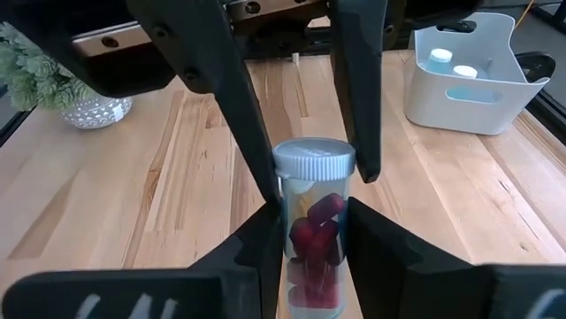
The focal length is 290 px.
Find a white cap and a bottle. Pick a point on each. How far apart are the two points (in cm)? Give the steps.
White cap: pixel (313, 159), depth ~ 8.5 cm
Bottle: pixel (439, 66), depth ~ 38.4 cm
Difference in the image plane ~ 23.2 cm
Depth difference = 38.4 - 8.5 = 29.9 cm
Distance = sqrt(difference in the image plane**2 + depth difference**2) = sqrt(23.2**2 + 29.9**2) = 37.8 cm
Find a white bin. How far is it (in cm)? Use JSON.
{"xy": [480, 48], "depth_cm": 44.4}
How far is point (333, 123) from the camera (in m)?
0.394
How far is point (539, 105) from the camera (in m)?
0.388
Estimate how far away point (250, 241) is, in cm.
7.0
